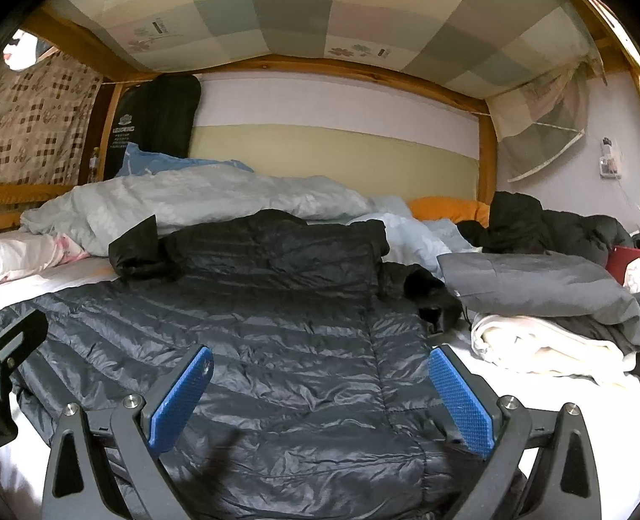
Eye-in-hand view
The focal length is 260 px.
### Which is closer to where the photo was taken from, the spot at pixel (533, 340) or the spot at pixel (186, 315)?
spot at pixel (533, 340)

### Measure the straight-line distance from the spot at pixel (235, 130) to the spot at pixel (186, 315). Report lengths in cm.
97.6

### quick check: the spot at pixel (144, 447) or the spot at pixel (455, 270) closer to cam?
spot at pixel (144, 447)

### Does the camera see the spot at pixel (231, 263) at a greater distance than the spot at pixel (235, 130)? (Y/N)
N.

